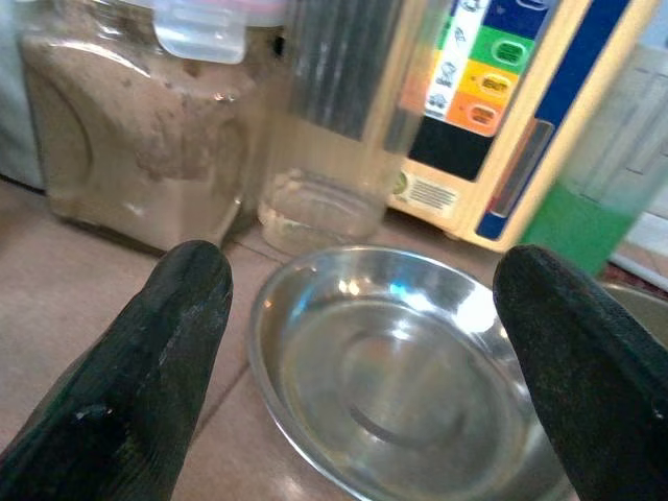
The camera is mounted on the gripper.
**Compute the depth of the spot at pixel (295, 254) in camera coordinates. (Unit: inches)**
Roughly 10.8 in from the viewpoint.

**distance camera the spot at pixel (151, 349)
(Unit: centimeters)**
6.3 cm or so.

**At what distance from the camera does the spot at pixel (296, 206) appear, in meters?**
I'd estimate 0.264 m.

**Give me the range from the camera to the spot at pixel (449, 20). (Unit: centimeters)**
The camera is 24.9 cm from the spot at pixel (449, 20).

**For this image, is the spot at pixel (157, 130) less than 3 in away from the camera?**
No

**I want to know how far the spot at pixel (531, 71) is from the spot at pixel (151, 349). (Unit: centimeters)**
Close to 26.4 cm.

